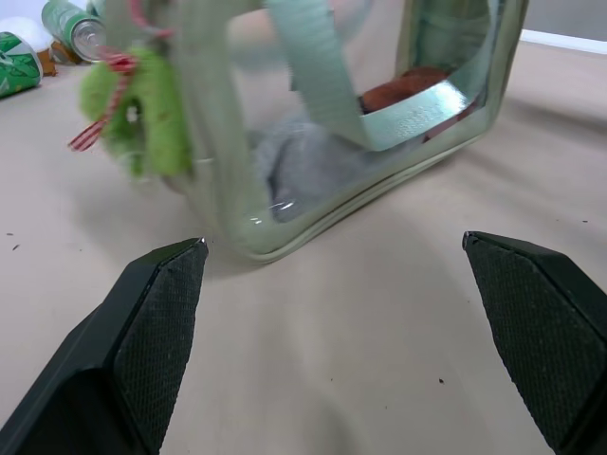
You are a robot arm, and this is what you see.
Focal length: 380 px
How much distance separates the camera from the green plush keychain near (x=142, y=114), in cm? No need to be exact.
Estimated at 18 cm.

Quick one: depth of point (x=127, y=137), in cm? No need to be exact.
I'd say 19 cm.

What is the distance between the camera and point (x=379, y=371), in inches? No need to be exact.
Close to 6 in.

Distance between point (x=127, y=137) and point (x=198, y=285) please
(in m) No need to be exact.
It comes to 0.13 m.

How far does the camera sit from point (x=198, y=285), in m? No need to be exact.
It's 0.10 m away.

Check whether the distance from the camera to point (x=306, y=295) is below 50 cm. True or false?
true

